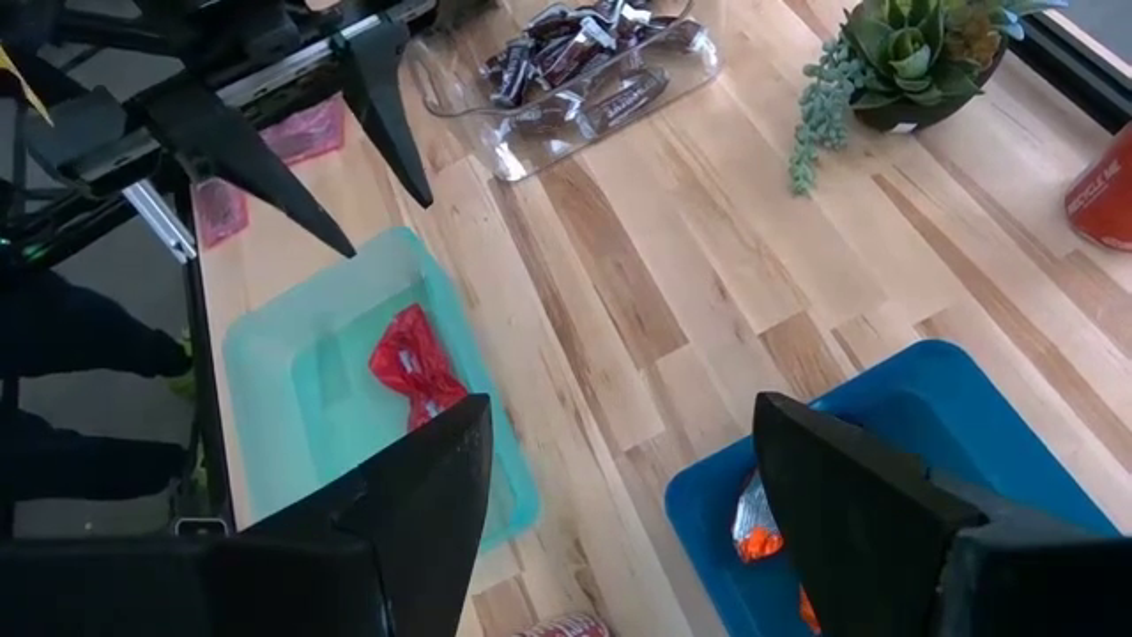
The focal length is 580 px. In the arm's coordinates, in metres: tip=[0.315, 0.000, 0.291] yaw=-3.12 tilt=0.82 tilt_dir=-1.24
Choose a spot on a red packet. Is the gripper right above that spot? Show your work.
Red packet: at (411, 368)
Going straight down, the gripper lands at: (737, 522)
Error right in the image: about -0.245 m
Error up in the image: about 0.121 m
Image right, in the arm's axes = (cos(yaw), sin(yaw)) = (cos(-3.12), sin(-3.12)) = (-1.000, -0.022)
Image up, in the arm's axes = (-sin(yaw), cos(yaw)) = (0.022, -1.000)
Move = error right * image right + error up * image up = -0.245 * (-1.000, -0.022) + 0.121 * (0.022, -1.000) = (0.248, -0.116) m
Target = tip + move = (0.315, 0.000) + (0.248, -0.116) = (0.563, -0.116) m
Distance to move = sqrt(0.248^2 + (-0.116)^2) = 0.274 m
Lined up (within 0.02 m)? 0.274 >= 0.02, so no
